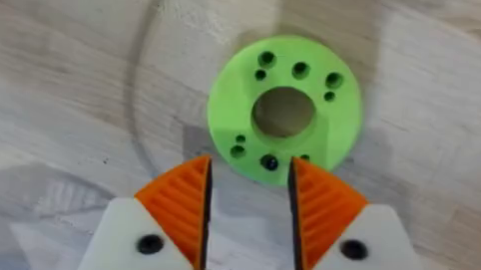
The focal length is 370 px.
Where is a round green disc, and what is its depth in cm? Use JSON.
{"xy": [264, 67], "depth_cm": 20.1}
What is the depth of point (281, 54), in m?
0.196
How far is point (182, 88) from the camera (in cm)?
22.8
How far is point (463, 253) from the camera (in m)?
0.258
